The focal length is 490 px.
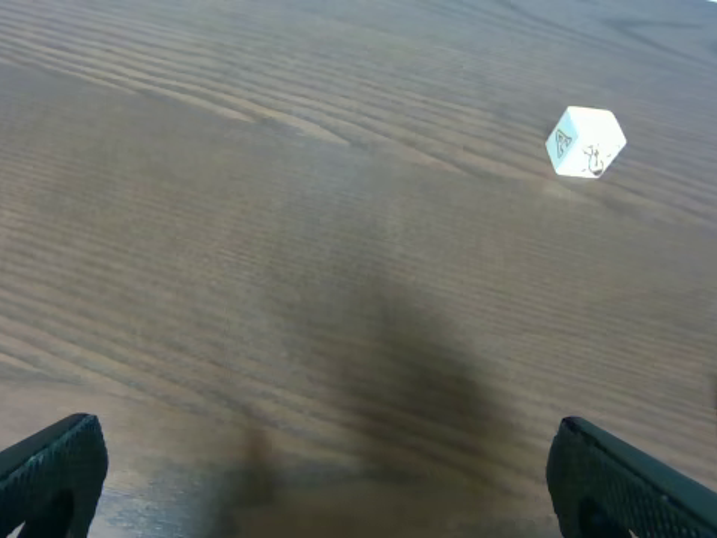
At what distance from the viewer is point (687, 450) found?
22.2cm

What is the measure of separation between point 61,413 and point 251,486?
0.081 meters

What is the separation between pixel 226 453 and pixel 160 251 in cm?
10.3

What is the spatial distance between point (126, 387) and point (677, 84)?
457mm

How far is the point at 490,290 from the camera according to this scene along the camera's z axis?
0.834 ft

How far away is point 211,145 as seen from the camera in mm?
279

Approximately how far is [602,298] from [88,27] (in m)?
0.373

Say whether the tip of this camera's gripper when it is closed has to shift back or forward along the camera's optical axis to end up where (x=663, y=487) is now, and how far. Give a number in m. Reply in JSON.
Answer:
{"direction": "back", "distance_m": 0.026}

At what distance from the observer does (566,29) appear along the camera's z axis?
1.421 ft

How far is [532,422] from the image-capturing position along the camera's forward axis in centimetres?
21.7

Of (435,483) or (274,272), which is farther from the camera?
(274,272)

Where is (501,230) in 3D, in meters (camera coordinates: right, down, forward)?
(0.079, -0.021, 0.279)

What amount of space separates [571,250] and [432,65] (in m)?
0.177

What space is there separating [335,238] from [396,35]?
0.704ft

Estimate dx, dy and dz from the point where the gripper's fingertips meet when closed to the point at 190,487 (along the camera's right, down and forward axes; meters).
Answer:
(-0.055, 0.048, 0.082)

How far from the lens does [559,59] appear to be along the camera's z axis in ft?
1.314

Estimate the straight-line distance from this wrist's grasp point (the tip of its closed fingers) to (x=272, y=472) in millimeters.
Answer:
104

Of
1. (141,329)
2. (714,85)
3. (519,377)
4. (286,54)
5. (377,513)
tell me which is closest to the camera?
(377,513)

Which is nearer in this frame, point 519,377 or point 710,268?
point 519,377

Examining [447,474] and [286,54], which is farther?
[286,54]

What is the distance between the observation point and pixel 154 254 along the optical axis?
23.0 cm

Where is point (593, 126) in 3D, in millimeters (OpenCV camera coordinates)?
(140, -85, 300)

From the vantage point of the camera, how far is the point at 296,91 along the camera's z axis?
1.055ft

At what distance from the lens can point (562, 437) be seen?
95 millimetres

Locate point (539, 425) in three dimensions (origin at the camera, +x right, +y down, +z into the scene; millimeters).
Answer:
(79, 68, 217)

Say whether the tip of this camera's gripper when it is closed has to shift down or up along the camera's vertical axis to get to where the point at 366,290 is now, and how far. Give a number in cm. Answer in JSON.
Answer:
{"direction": "up", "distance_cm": 2.3}

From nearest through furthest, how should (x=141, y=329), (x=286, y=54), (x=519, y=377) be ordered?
(x=141, y=329) < (x=519, y=377) < (x=286, y=54)
